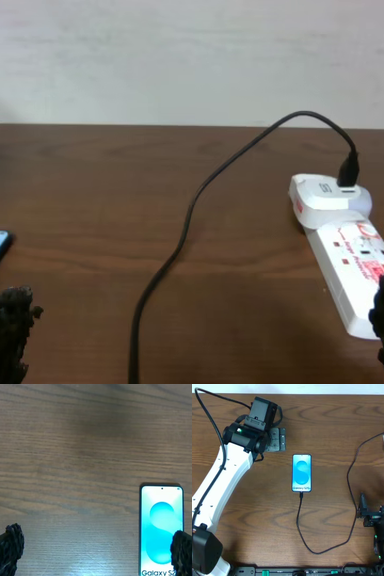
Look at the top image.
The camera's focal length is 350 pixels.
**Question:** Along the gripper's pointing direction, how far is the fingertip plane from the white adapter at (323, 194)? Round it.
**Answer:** 23 centimetres

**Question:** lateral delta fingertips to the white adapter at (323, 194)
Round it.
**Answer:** 12 centimetres to the right

